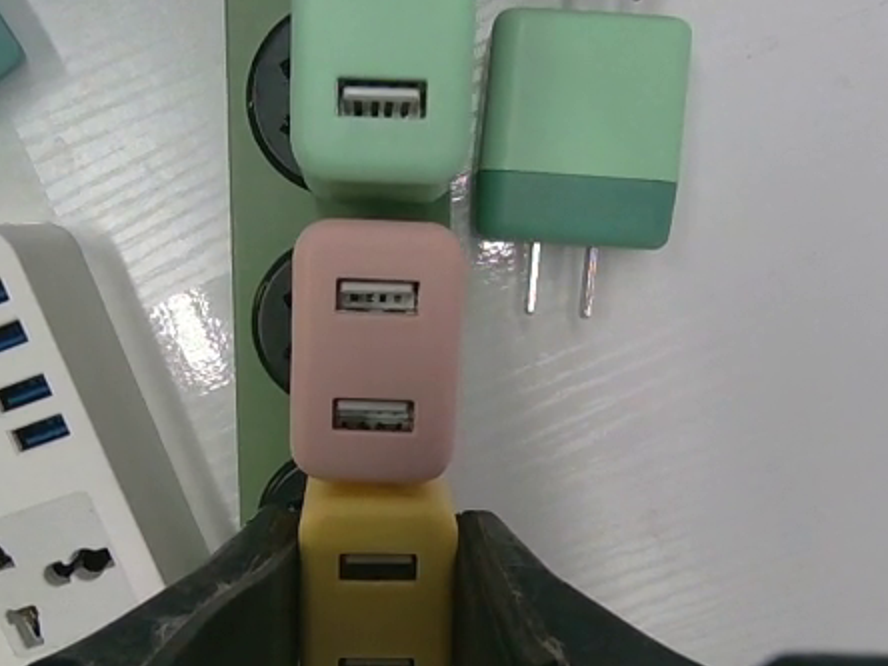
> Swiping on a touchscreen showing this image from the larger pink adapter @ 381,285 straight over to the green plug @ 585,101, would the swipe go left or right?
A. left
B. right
B.
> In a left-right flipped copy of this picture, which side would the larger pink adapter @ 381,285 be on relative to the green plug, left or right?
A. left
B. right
B.
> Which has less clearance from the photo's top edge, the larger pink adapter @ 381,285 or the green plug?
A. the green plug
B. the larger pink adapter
A.
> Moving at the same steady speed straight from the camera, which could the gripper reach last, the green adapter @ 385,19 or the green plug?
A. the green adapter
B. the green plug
B.
